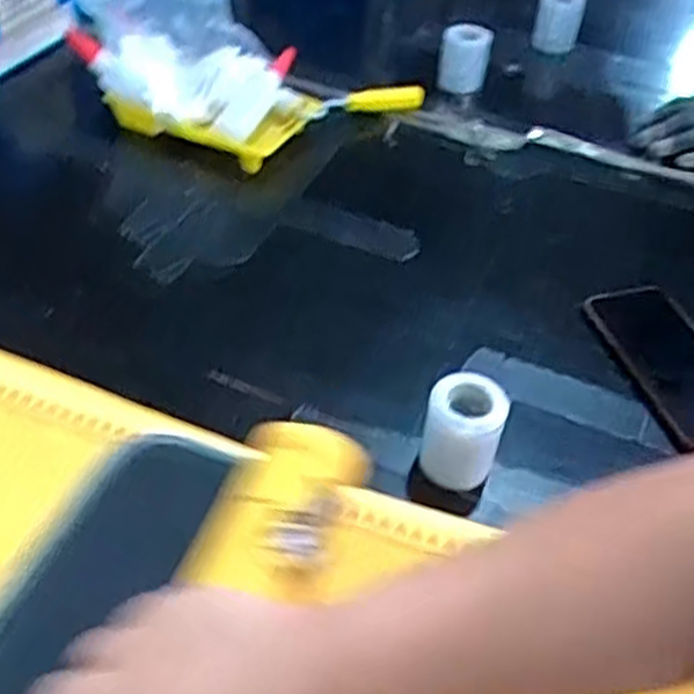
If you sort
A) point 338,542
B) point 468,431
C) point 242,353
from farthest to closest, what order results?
1. point 242,353
2. point 468,431
3. point 338,542

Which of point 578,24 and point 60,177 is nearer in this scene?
point 60,177

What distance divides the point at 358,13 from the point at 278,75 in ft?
1.219

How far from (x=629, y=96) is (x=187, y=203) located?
57.3 centimetres

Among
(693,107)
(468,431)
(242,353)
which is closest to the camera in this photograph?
(468,431)

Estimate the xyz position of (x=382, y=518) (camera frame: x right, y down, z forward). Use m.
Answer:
(0.021, 0.100, 0.499)

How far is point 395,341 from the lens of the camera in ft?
2.235

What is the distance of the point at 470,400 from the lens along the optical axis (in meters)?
0.565

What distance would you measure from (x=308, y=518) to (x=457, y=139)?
54.3cm

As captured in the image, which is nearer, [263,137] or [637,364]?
[637,364]

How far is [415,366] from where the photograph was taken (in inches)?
25.70

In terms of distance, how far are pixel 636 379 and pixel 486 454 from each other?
0.154 metres

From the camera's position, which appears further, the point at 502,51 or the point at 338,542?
the point at 502,51

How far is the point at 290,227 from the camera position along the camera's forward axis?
0.748 meters

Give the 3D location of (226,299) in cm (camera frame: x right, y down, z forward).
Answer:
(-9.9, -3.9, 69.3)

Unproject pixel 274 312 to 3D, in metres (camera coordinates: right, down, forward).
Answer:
(-0.059, -0.028, 0.684)

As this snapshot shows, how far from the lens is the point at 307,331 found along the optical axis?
683 millimetres

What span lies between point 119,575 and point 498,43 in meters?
0.737

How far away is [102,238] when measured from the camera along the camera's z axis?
2.426 feet

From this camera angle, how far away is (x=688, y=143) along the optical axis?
2.904 feet

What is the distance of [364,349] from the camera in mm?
673

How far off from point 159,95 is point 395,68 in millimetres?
402

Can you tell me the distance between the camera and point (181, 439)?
52.3cm
